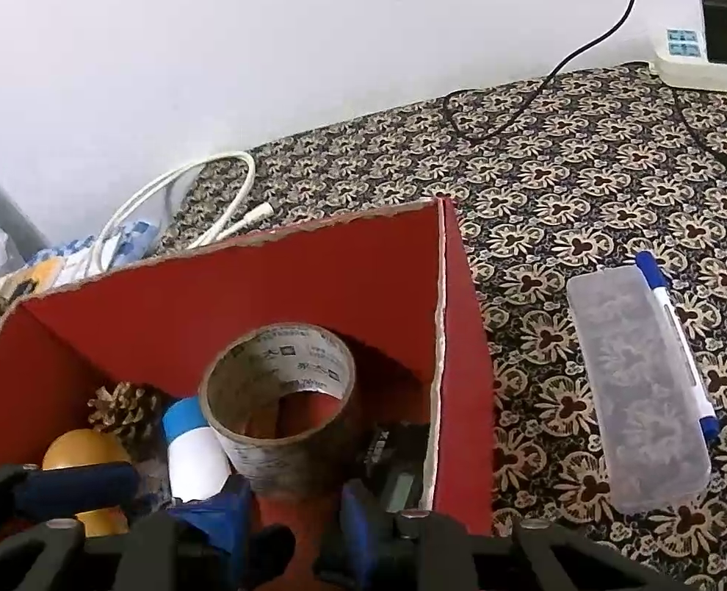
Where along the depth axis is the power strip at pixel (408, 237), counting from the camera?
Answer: Not in view.
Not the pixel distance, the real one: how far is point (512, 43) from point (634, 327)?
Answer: ~380 millimeters.
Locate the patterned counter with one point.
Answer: (664, 170)
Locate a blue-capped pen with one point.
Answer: (678, 346)
